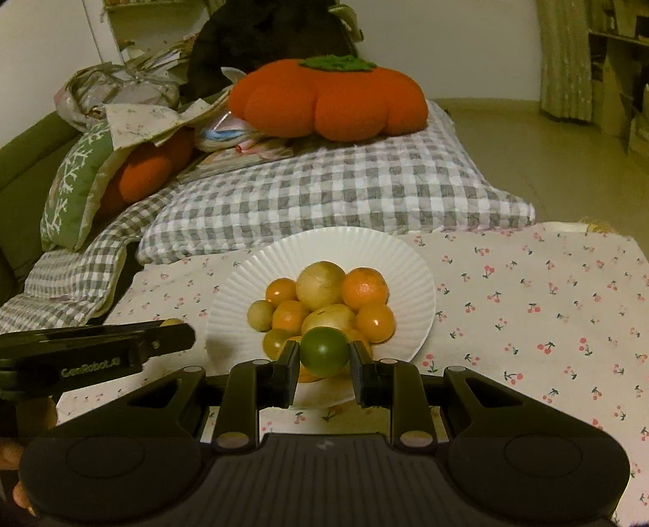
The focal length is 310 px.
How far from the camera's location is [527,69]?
4.960 feet

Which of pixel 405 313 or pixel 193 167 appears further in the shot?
pixel 193 167

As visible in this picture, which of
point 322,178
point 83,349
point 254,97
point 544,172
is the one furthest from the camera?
point 544,172

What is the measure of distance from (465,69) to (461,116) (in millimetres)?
375

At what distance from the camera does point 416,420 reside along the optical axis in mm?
62

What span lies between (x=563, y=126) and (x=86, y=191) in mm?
2414

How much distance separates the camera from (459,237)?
1.139ft

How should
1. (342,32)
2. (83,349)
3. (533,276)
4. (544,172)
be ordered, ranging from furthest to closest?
(544,172) > (342,32) > (533,276) > (83,349)

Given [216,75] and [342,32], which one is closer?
[342,32]

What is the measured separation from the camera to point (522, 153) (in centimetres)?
130.0

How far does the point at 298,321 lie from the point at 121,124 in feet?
1.950

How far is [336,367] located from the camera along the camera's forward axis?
13.7cm

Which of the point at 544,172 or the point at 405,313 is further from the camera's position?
the point at 544,172

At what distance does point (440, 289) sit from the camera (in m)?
0.308

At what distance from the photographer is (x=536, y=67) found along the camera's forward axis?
1471 mm

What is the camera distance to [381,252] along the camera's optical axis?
1.042 feet

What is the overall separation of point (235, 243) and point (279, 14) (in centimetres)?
100.2

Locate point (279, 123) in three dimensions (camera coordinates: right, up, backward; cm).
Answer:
(-7.0, 22.2, -45.3)

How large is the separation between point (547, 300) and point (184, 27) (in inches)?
98.28

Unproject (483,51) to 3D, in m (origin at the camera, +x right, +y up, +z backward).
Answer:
(1.087, 1.472, -1.557)

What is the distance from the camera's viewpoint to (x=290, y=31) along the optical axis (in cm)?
87.0

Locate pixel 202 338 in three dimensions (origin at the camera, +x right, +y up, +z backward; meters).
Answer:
(-0.141, -0.087, -0.334)

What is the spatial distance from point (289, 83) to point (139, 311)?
0.428m
